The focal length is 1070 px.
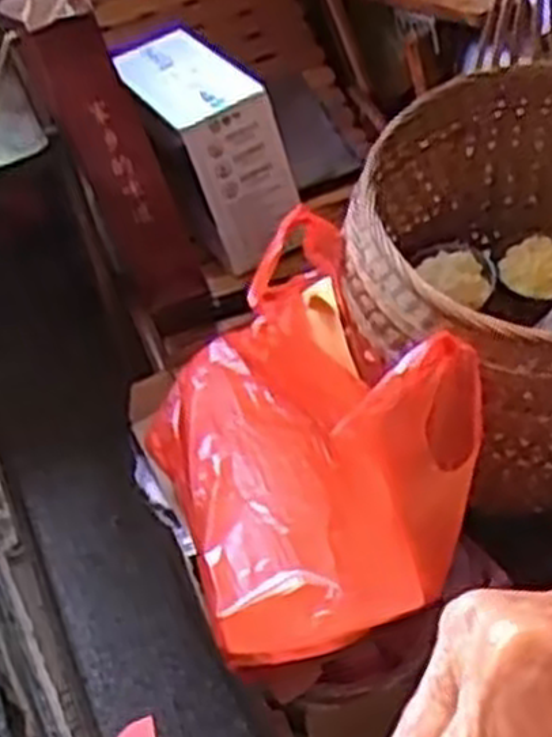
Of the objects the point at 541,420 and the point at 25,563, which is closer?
the point at 541,420

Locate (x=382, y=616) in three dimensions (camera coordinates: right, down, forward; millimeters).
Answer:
(96, 224, 947)

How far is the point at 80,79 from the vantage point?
4.038 feet

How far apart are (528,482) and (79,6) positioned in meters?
0.73

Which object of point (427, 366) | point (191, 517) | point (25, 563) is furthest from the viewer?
point (25, 563)

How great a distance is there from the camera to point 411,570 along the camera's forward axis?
0.93m

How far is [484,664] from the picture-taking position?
23.0 cm

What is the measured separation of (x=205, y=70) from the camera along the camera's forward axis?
1.43 m

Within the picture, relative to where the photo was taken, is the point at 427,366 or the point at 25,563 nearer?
the point at 427,366

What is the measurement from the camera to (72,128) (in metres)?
1.25

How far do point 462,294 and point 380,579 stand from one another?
0.41m

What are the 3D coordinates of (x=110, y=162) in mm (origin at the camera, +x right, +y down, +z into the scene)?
(-180, -222, 1271)

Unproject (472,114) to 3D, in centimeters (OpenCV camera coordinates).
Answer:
(21.4, -26.8, 120.1)

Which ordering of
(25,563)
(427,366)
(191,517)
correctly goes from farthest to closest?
(25,563), (191,517), (427,366)

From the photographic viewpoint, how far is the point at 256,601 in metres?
0.97

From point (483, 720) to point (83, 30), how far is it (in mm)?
1132

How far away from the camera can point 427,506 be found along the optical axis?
35.75 inches

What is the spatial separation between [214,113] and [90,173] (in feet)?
0.52

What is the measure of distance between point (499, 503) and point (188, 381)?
36.1 cm

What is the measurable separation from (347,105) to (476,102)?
0.56m

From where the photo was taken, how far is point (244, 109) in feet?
4.30

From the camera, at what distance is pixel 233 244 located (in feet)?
4.72
